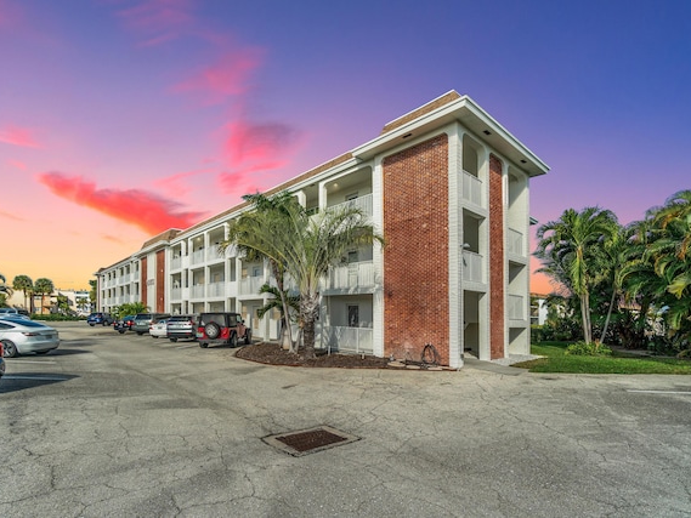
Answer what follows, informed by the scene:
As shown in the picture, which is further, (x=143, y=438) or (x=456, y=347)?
(x=456, y=347)

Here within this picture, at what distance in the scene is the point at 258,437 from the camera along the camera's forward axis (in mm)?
6447

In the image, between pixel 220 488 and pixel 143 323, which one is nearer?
pixel 220 488

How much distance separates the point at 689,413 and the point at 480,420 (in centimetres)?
438

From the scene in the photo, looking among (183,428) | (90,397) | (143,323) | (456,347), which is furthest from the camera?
(143,323)

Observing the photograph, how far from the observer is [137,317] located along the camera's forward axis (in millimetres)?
31993

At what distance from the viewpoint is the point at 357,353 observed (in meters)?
17.8

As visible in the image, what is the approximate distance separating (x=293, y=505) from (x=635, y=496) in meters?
3.77

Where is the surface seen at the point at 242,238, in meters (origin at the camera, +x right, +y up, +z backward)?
(-4.38, 0.88, -17.18)

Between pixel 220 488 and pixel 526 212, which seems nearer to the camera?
pixel 220 488

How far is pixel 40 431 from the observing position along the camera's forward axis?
6.54m

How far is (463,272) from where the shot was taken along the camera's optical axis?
1488cm

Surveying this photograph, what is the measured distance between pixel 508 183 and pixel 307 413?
621 inches

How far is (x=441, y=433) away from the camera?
677 cm

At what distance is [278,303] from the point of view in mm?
19846

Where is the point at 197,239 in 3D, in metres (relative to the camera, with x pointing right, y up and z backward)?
(-13.94, 1.83, -38.10)

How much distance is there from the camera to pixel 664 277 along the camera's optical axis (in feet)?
54.0

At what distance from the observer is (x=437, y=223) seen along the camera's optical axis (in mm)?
14976

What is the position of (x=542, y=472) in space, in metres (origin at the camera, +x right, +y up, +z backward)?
(2.50, -2.71, -5.15)

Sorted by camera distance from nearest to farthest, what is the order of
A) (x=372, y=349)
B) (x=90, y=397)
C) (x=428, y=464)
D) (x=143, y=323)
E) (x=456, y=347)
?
(x=428, y=464), (x=90, y=397), (x=456, y=347), (x=372, y=349), (x=143, y=323)

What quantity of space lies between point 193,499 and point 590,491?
440 centimetres

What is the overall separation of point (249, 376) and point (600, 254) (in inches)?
729

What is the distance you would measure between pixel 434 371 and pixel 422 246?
4.71m
